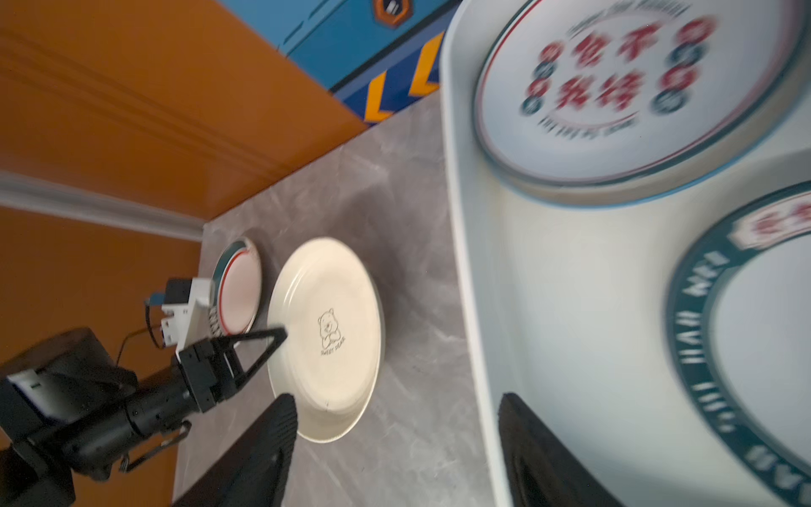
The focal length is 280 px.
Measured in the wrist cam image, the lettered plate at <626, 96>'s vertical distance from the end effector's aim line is 85 mm up.
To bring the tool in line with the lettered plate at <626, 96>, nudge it right.
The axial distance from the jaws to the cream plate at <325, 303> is 213 mm.
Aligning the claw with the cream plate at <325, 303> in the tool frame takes 81 mm to the left and 123 mm down.
